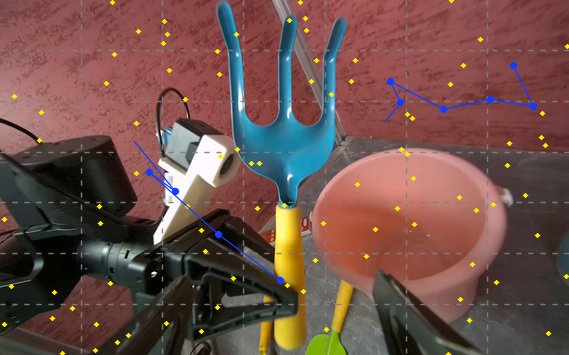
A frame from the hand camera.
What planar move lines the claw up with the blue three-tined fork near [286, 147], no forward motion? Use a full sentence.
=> The gripper is lined up with the blue three-tined fork near [286, 147] once it moves 0.1 inches to the right and 1.6 inches up.
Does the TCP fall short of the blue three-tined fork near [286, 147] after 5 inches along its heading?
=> No.
